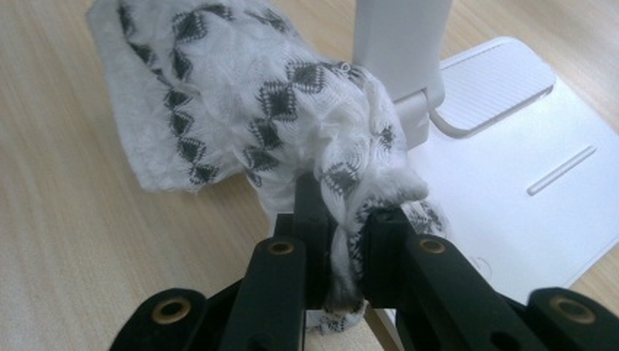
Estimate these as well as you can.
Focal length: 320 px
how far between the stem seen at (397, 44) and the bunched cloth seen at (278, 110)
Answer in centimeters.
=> 5.3 centimetres
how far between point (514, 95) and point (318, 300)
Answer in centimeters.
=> 15.7 centimetres
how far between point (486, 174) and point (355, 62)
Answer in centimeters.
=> 8.8 centimetres
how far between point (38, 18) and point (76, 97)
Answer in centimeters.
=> 6.3 centimetres
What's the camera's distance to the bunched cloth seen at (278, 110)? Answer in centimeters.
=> 8.2 centimetres
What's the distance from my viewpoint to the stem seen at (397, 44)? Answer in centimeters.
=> 10.6 centimetres
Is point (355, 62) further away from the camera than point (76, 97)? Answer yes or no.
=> no
